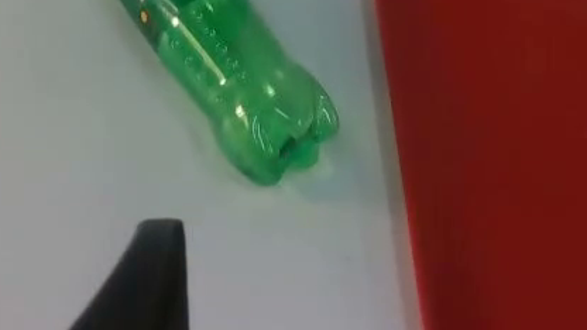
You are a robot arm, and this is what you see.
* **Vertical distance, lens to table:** 40.3cm
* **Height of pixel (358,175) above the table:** 0.0cm
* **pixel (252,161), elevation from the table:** 2.6cm
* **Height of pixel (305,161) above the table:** 1.8cm
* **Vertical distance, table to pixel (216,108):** 3.0cm
